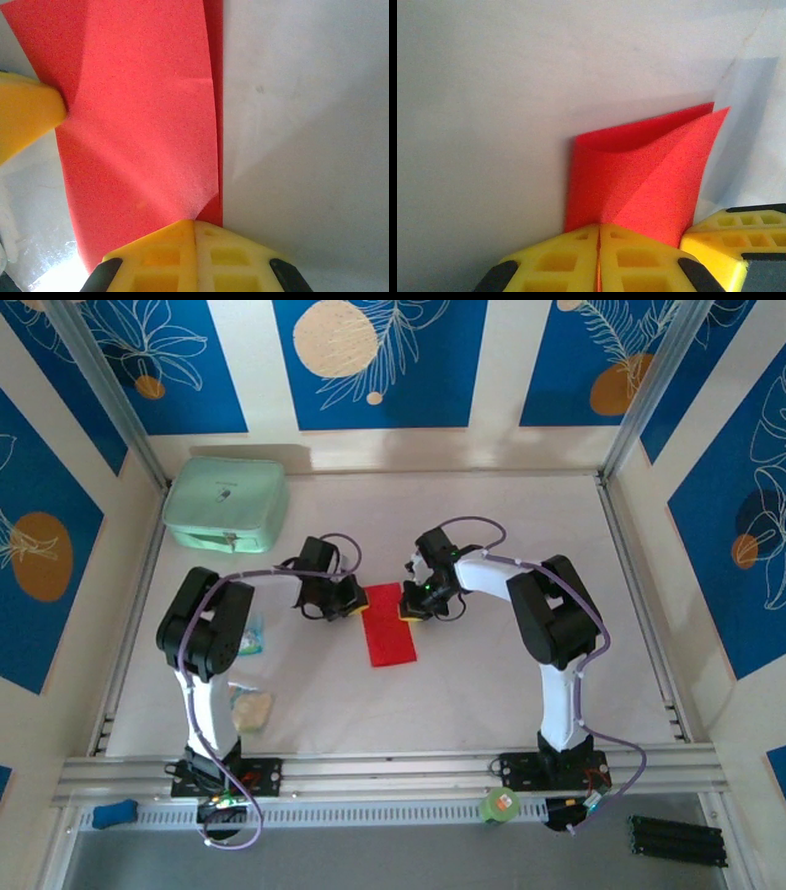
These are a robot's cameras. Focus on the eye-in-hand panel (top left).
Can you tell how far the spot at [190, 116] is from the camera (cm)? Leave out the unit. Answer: 7.3
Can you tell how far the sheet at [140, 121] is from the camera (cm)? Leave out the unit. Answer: 8.6
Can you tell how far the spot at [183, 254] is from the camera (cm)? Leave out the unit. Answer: 6.6
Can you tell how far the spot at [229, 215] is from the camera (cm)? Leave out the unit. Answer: 8.0
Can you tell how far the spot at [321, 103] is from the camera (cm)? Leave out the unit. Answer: 5.4
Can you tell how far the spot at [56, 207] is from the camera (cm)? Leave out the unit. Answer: 16.2
